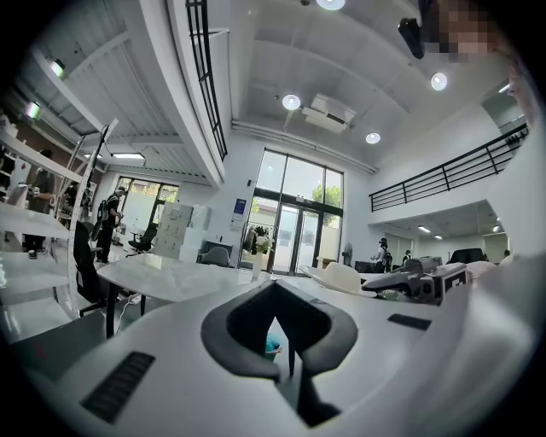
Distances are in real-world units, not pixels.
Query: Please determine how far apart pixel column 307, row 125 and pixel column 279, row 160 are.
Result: 1.87 m
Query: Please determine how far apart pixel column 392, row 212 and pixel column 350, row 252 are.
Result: 2.27 m
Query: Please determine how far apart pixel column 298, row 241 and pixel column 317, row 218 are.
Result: 1.15 m
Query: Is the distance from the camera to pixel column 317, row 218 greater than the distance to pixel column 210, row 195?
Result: Yes
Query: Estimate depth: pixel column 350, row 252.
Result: 3.99 m
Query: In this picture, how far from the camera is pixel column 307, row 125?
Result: 4.39 m
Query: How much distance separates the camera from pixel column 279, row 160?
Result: 4.69 m
